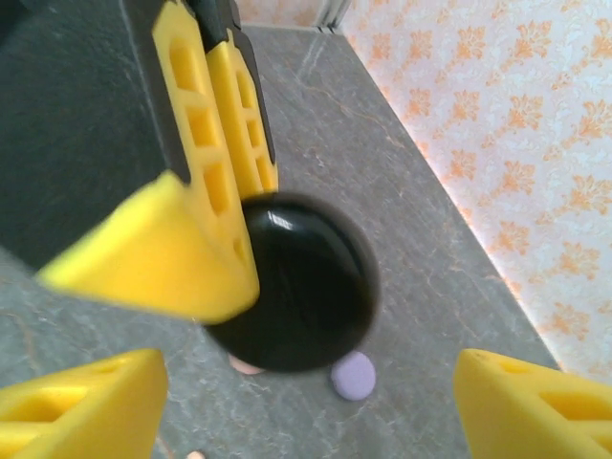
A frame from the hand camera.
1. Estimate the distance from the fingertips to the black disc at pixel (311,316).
0.6 inches
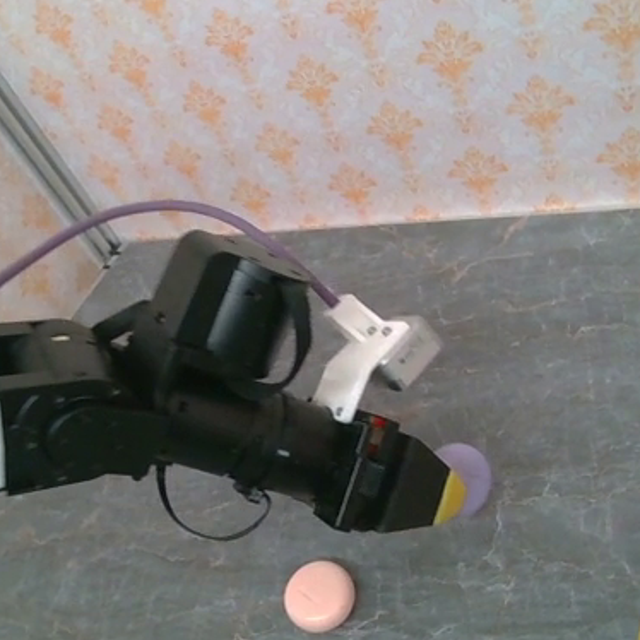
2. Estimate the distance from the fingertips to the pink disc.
14.9 inches
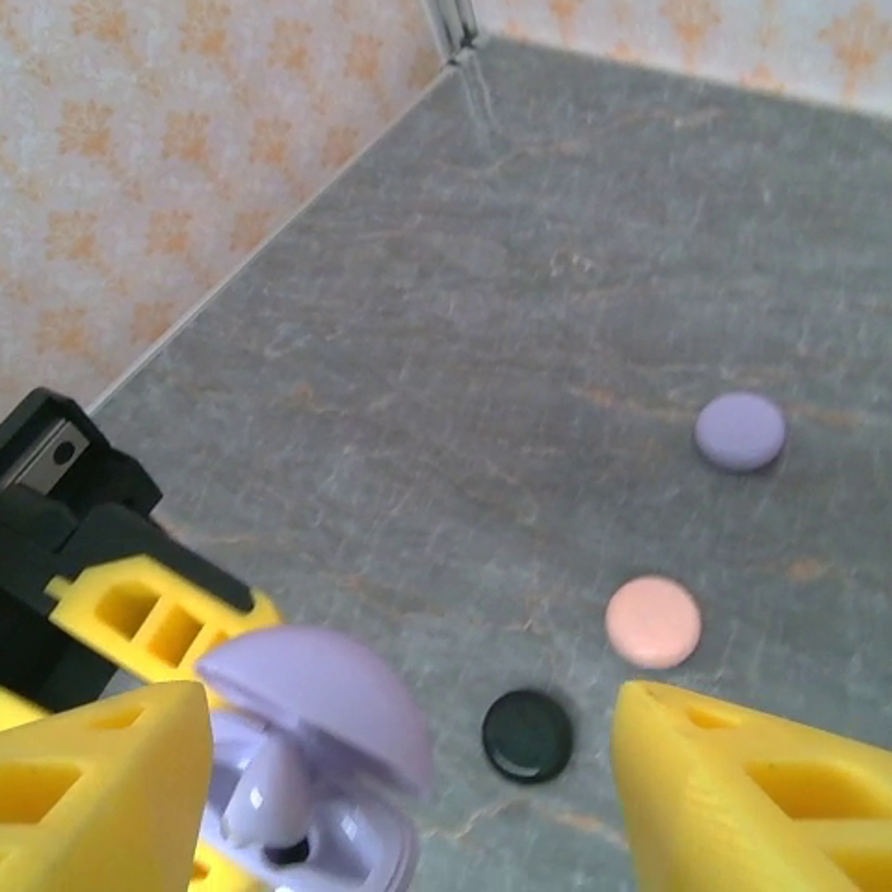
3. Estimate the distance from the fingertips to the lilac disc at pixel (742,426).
15.4 inches
